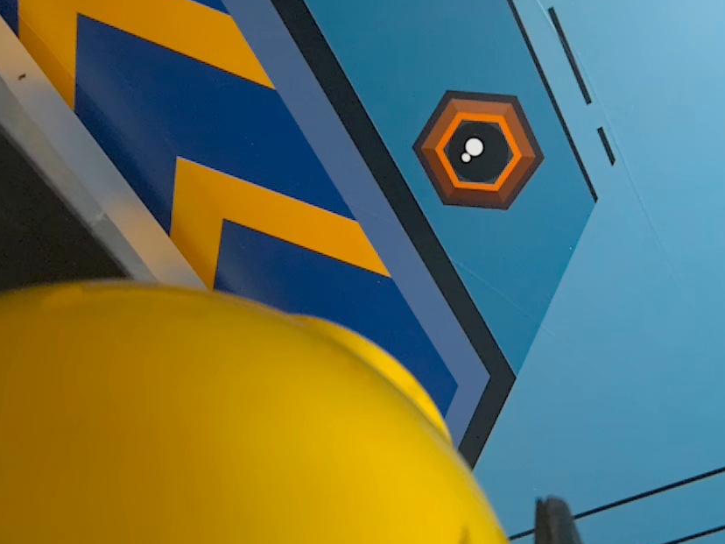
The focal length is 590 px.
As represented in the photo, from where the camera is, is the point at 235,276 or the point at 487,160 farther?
the point at 235,276

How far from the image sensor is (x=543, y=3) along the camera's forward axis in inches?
7.16

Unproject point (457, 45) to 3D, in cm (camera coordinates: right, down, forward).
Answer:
(3.3, -7.4, 19.7)

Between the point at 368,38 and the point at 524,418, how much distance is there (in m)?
0.173

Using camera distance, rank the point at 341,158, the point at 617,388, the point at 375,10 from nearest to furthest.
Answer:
1. the point at 375,10
2. the point at 341,158
3. the point at 617,388

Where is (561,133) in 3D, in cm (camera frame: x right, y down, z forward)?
(7.3, -4.7, 20.2)

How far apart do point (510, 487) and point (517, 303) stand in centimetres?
10.3

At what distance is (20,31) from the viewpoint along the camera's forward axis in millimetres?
235

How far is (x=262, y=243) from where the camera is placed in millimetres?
257

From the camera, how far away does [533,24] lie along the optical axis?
0.611ft

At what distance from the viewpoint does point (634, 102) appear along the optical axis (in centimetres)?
18.9

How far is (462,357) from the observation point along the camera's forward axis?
26.4 cm

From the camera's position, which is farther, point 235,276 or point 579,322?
point 235,276

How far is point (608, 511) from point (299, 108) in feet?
0.766

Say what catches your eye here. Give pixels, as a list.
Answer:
- tipped yellow bowl (68, 505)

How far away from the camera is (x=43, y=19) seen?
0.757 feet

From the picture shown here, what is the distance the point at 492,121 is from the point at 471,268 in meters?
0.060

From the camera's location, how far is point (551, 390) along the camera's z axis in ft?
0.860
